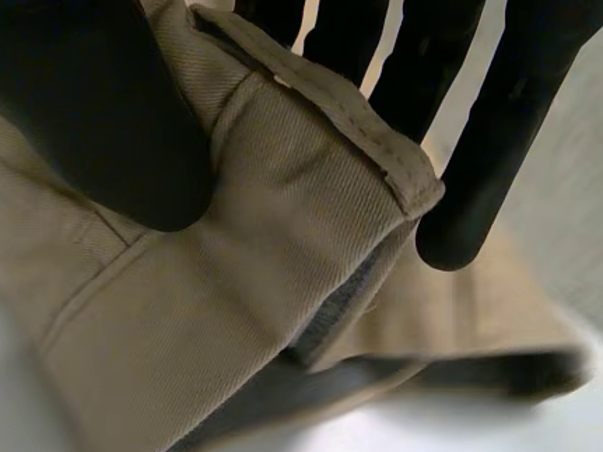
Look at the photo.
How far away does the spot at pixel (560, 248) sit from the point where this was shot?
24.3 inches.
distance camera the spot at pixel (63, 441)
5.3 inches.
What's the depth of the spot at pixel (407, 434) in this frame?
8.8 inches.
